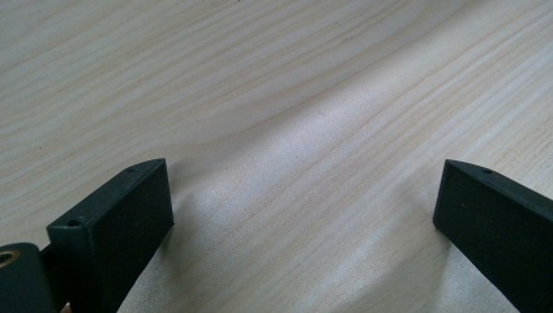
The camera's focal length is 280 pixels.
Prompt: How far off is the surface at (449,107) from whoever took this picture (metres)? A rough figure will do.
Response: ~0.15m

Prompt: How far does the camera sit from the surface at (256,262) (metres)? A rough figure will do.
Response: ~0.12m

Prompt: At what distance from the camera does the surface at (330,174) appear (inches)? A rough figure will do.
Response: ~5in

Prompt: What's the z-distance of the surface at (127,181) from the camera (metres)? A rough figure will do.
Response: ~0.08m

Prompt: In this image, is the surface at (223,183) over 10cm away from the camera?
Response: Yes

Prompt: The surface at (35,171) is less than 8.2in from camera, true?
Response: Yes

